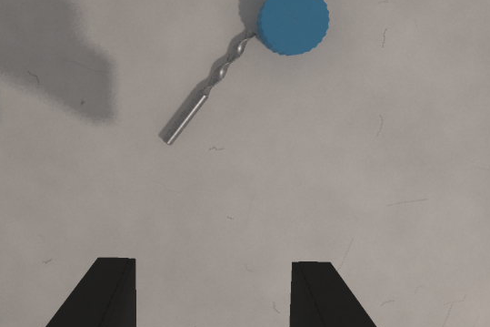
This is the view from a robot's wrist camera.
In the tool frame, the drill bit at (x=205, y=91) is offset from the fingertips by 0.4 centimeters to the left, 4.5 centimeters up and 10.7 centimeters forward.
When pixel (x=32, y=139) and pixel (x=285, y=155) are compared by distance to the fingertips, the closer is pixel (x=285, y=155).
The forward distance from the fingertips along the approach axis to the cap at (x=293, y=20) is 9.7 centimeters.
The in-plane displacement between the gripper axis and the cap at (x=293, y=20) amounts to 3.3 centimeters to the right and 7.6 centimeters up.
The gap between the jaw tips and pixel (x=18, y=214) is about 14.1 centimeters.
